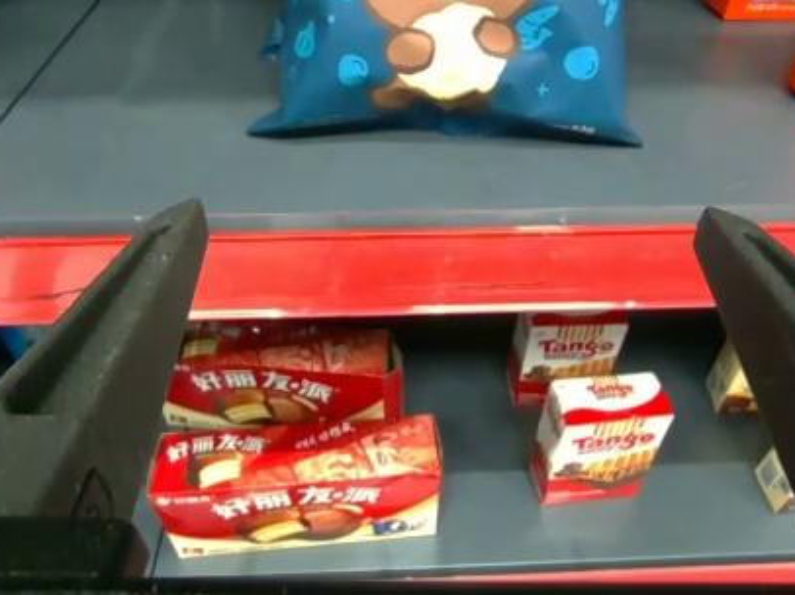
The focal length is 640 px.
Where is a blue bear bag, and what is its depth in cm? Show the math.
Position in the image: (445, 34)
Endpoints: (280, 17), (621, 17)
Size in pixels = 621 − 280 = 341 px
Actual size ≈ 17.5 cm
Distance = focal length × actual size / size in pixels = 640 × 17.5 / 341 = 32.8 cm
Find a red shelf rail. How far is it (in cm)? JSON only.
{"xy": [455, 271], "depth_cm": 30.4}
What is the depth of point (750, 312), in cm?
10.4
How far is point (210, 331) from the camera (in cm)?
62.4
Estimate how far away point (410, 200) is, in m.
0.309
